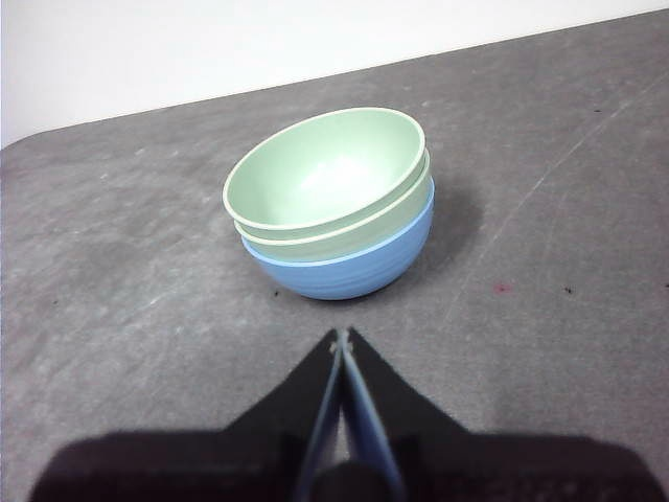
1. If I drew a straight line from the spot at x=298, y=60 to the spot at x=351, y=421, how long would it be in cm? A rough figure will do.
72 centimeters
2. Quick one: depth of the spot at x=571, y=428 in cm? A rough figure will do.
22 centimeters
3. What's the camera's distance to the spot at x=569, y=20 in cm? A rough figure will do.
63 centimeters
